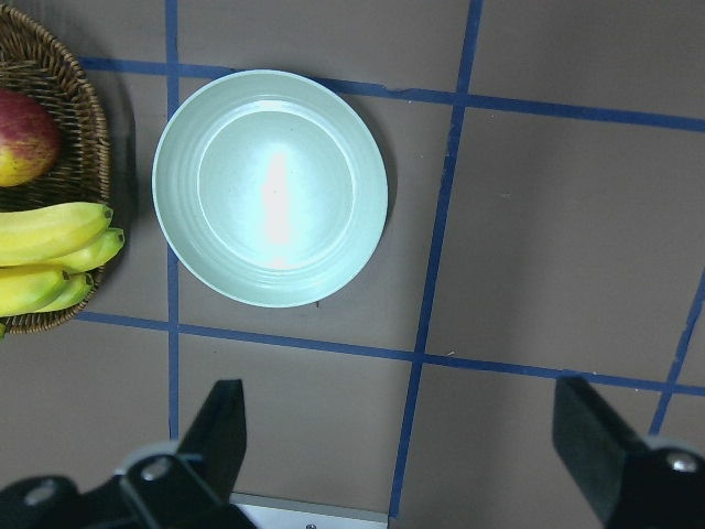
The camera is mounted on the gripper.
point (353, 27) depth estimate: 16.0 inches
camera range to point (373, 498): 21.6 inches
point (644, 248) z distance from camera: 17.6 inches
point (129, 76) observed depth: 16.9 inches
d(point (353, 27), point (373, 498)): 18.2 inches
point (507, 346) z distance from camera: 19.1 inches
